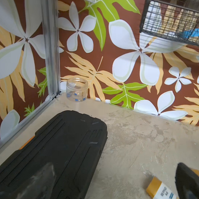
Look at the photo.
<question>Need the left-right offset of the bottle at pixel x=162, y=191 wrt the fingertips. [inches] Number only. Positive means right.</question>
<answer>+3.9</answer>
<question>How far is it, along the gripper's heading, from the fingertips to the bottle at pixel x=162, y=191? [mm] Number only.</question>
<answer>86</answer>
